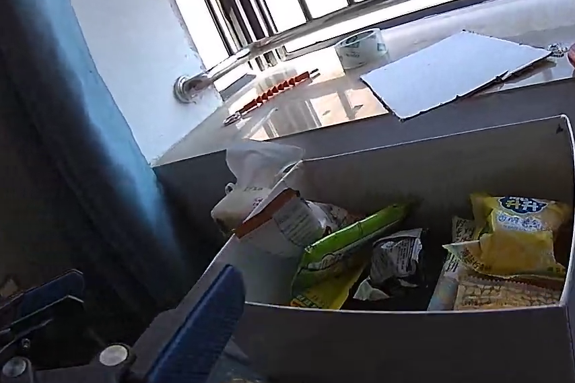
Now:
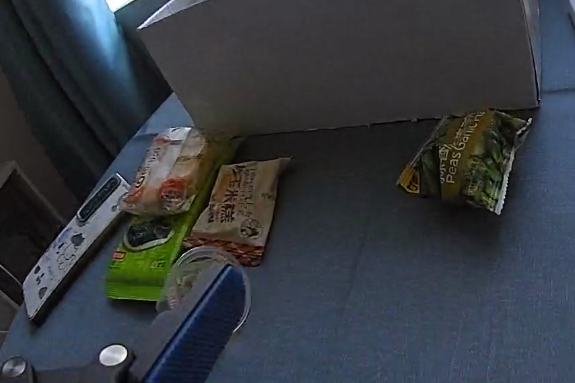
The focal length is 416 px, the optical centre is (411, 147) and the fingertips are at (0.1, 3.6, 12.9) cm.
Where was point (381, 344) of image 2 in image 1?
out of view
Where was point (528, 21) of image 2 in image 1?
[574, 342]
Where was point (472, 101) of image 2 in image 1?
out of view
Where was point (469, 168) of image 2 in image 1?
out of view
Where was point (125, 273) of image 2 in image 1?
out of view
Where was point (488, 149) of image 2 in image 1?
out of view
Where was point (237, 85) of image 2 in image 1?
[300, 361]
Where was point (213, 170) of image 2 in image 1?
out of view
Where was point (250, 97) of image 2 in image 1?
[313, 370]
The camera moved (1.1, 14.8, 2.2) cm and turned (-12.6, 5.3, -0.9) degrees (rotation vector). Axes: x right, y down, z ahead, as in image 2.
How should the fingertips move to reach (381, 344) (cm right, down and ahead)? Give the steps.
Match in image 1: out of view, so can't triangulate
Depth ≈ 16.5 cm
Right of the camera ≈ -1.3 cm
Down from the camera ≈ 8.5 cm
From the fingertips = (right, down, depth) - fingertips = (-1.3, 8.5, 16.5) - (0.1, 3.6, 12.9) = (-1.4, 4.9, 3.6) cm
Would closing now pinch that exact spot? no
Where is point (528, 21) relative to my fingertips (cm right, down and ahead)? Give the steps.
Match in image 1: (574, 342)
Lens distortion: too large to triangulate
Depth ≈ 21.7 cm
Right of the camera ≈ 6.5 cm
Down from the camera ≈ -7.0 cm
From the fingertips = (right, down, depth) - fingertips = (6.5, -7.0, 21.7) - (0.1, 3.6, 12.9) = (6.4, -10.6, 8.8) cm
Would closing now pinch that exact spot? no
